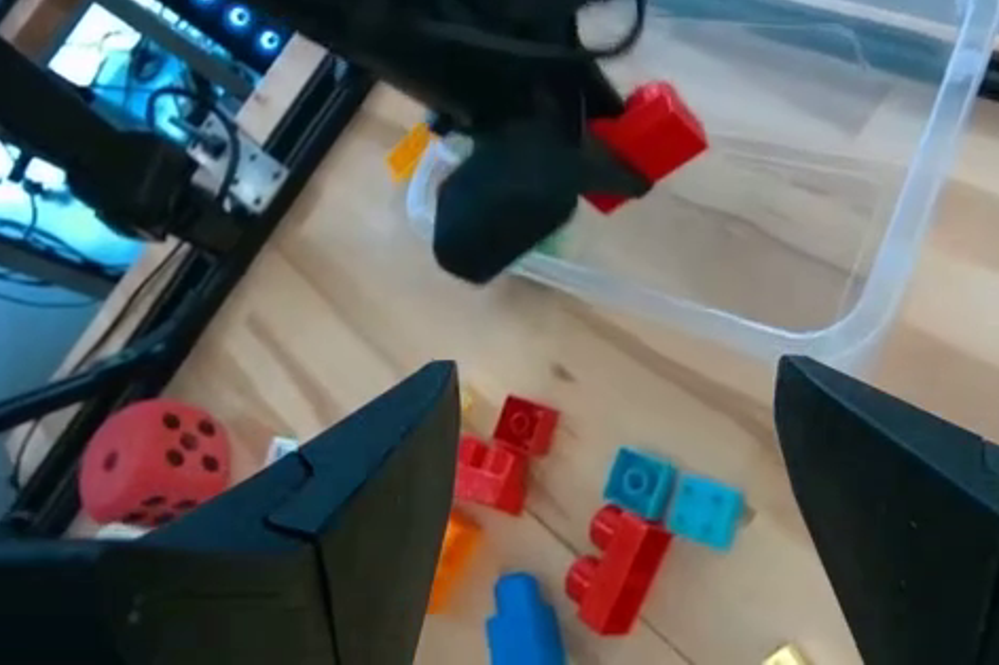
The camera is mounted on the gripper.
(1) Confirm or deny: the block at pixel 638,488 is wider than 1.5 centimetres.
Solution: yes
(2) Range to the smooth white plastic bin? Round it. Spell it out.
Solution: forty-seven centimetres
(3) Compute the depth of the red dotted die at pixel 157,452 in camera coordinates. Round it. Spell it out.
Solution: fifty-four centimetres
